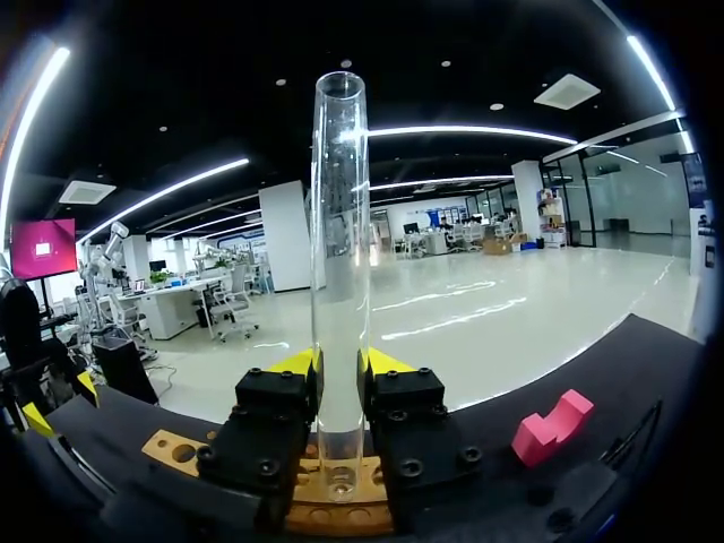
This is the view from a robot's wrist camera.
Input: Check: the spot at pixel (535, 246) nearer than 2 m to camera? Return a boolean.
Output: false
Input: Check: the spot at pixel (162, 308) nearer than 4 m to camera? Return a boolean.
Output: true
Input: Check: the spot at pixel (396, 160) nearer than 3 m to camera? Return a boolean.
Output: false
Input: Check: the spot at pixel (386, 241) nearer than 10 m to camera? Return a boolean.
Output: true
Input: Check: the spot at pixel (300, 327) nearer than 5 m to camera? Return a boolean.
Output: true
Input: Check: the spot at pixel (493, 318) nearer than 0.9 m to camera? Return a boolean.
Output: false
